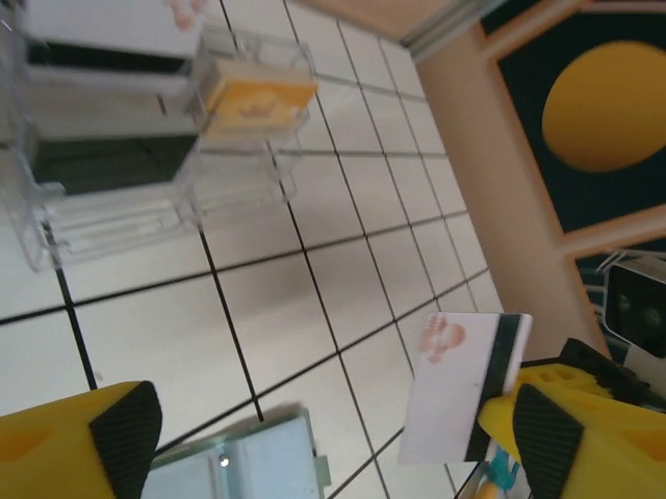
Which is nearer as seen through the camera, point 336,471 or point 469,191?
point 336,471

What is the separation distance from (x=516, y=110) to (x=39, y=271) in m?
0.688

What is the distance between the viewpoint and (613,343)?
631mm

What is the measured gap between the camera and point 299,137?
42.9 cm

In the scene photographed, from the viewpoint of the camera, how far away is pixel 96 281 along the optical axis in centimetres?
25.3

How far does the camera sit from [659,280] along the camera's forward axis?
0.200m

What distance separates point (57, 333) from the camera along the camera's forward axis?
0.230 metres

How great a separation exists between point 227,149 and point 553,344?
2.034 ft

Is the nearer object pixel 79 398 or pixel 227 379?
pixel 79 398

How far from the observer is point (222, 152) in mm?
348

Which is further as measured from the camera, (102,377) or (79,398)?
(102,377)

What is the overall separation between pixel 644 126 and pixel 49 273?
717 millimetres

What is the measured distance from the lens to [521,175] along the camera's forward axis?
680mm

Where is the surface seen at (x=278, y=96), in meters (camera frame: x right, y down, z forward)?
(-0.037, -0.109, 0.288)

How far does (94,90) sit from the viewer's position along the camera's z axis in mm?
209

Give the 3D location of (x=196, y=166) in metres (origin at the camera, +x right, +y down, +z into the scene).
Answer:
(-0.106, -0.067, 0.323)

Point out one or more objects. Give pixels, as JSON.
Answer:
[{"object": "clear plastic compartment box", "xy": [136, 156]}]

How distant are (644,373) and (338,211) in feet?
0.968
